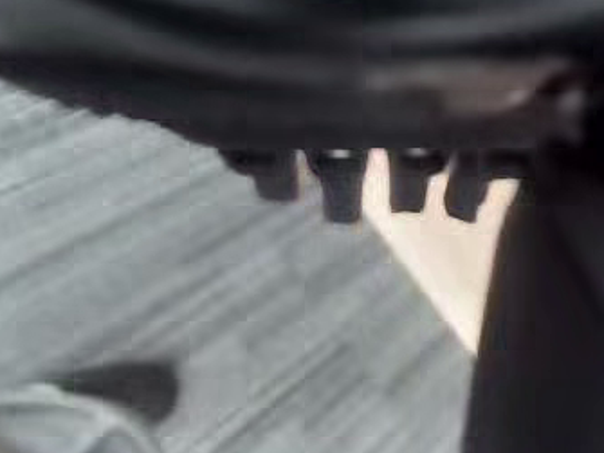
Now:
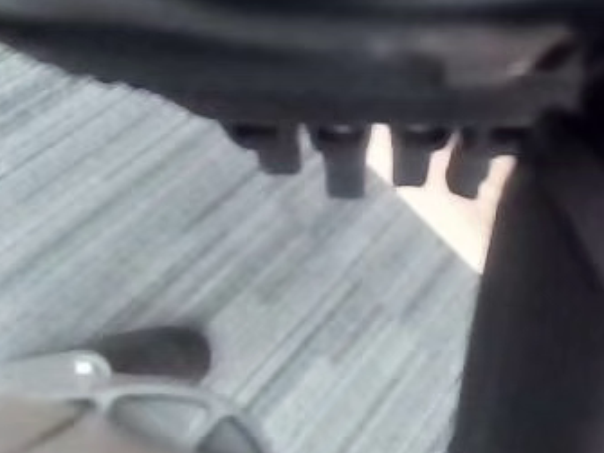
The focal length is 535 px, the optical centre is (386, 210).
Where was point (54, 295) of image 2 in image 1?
[39, 308]
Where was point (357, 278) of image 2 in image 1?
[346, 341]
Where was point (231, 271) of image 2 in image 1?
[219, 313]
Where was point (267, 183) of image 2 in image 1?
[272, 230]
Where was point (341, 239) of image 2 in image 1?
[336, 297]
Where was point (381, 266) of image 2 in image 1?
[372, 332]
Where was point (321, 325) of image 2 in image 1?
[300, 384]
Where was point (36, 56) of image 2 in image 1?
moved
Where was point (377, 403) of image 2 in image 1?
out of view
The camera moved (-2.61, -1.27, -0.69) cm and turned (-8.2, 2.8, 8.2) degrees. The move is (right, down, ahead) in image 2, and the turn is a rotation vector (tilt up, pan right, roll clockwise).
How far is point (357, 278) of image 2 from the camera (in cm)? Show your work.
Same point in image 1: (346, 341)
Lens distortion: small
Corrected for the turn = (346, 341) rotated by (8.2, -2.8, -8.2) degrees = (334, 269)
Disparity in x = 334 - 357 = -23 px
Pixels from centre = 334 - 386 = -52 px
Depth = (focal length * move right - pixels from centre * move ahead) / disparity = (535 * (-2.61) - (-52) * (-0.69)) / (-23) = (-1396.35 - 35.88) / (-23) = -1432.23 / (-23) = 62.3 cm
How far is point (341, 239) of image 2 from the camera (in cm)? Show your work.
Same point in image 1: (336, 297)
Lens distortion: small
Corrected for the turn = (336, 297) rotated by (8.2, -2.8, -8.2) degrees = (318, 228)
Disparity in x = 318 - 341 = -23 px
Pixels from centre = 318 - 386 = -68 px
Depth = (focal length * move right - pixels from centre * move ahead) / disparity = (535 * (-2.61) - (-68) * (-0.69)) / (-23) = (-1396.35 - 46.92) / (-23) = -1443.27 / (-23) = 62.8 cm
